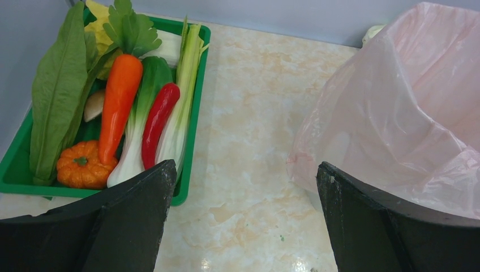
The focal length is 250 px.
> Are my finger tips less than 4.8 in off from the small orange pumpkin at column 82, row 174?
no
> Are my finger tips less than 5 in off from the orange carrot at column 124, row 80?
no
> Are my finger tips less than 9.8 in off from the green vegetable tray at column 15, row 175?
no
